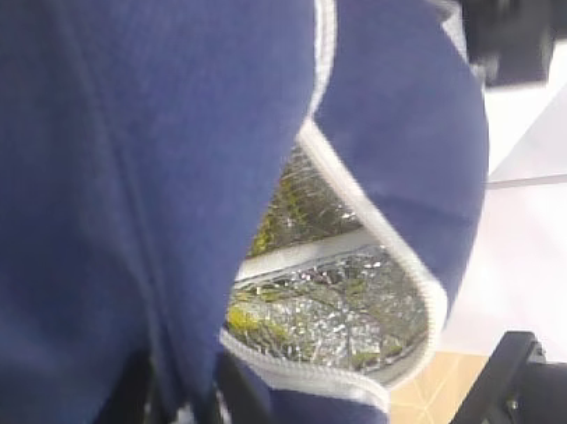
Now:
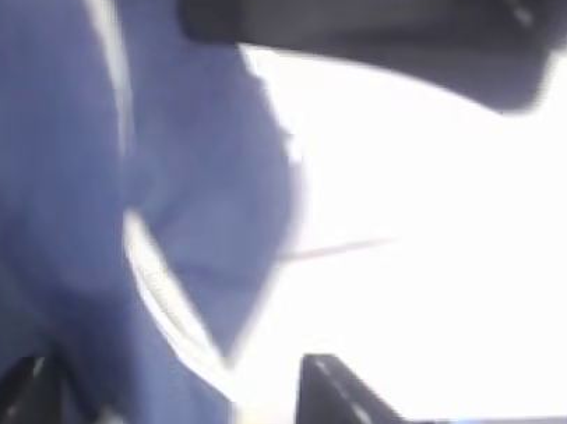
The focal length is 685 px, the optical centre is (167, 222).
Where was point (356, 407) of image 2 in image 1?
on the gripper
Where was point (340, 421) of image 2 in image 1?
on the gripper
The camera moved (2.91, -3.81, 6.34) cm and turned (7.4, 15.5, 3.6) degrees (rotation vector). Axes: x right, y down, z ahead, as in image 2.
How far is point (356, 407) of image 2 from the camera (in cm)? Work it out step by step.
Same point in image 1: it moves with the camera, so can't triangulate
Depth ≈ 9.6 cm
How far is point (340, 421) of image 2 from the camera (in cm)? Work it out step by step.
Same point in image 1: it moves with the camera, so can't triangulate
Depth ≈ 9.7 cm
